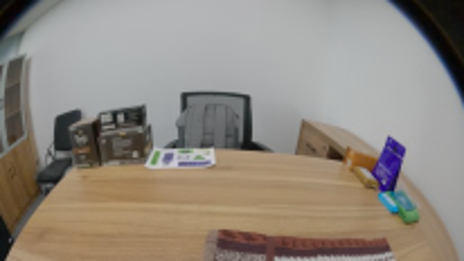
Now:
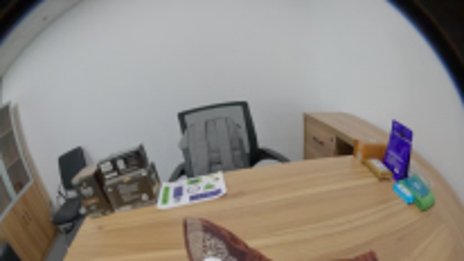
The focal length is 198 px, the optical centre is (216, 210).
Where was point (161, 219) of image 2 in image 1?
[146, 176]
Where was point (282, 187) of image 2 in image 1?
[270, 171]
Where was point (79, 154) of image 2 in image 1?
[77, 116]
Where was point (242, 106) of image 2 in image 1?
[244, 99]
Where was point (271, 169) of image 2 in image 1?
[262, 155]
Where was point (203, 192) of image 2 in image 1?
[193, 161]
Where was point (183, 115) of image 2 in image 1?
[186, 96]
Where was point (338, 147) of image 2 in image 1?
[330, 156]
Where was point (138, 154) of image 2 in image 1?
[139, 111]
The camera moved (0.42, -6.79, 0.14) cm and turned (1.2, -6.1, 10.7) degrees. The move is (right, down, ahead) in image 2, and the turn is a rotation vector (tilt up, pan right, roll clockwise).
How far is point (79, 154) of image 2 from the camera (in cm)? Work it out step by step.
Match in image 1: (77, 116)
Lens distortion: too large to triangulate
Estimated depth ≈ 140.8 cm
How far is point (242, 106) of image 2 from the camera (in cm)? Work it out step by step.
Match in image 1: (244, 99)
Lens distortion: too large to triangulate
Estimated depth ≈ 101.8 cm
